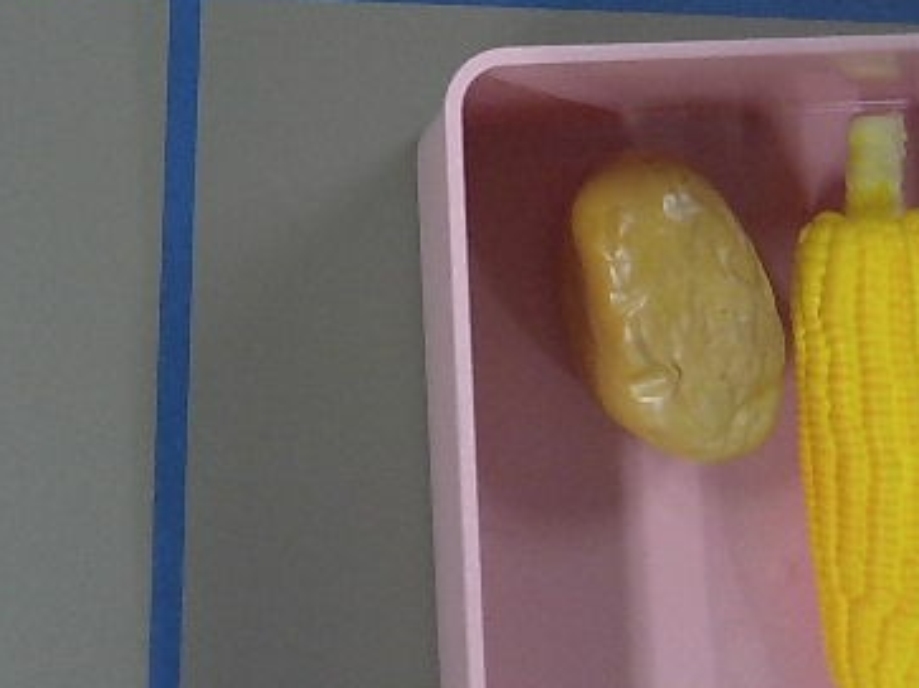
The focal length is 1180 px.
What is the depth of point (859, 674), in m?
0.358
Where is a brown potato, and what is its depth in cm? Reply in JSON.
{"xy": [667, 289], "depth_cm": 33.7}
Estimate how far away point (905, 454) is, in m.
0.350
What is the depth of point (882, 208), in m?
0.363
